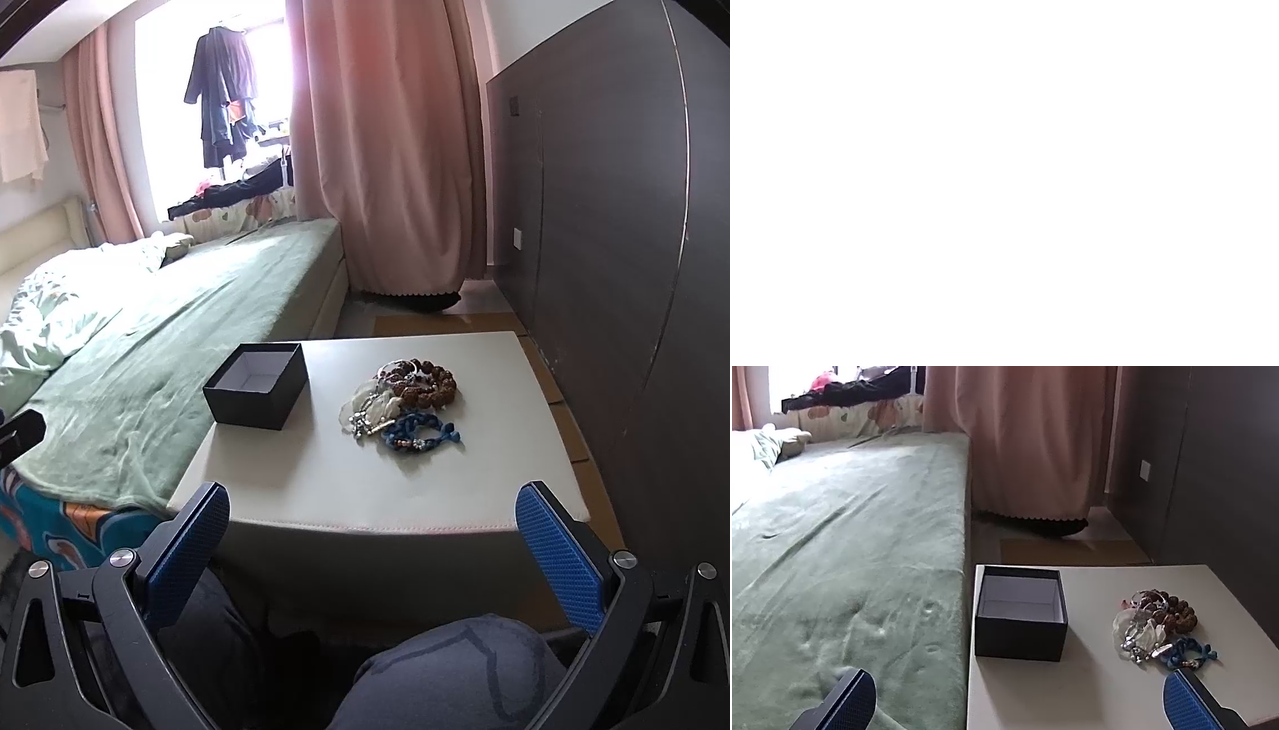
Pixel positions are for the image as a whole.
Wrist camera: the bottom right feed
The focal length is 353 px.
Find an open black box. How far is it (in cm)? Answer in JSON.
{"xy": [1022, 620], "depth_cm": 37.4}
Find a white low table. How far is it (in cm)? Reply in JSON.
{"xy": [1088, 709], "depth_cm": 33.9}
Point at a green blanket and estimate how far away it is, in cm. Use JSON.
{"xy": [804, 573], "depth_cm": 53.0}
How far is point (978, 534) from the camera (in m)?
1.687
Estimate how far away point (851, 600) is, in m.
0.473
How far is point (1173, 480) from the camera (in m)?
1.291
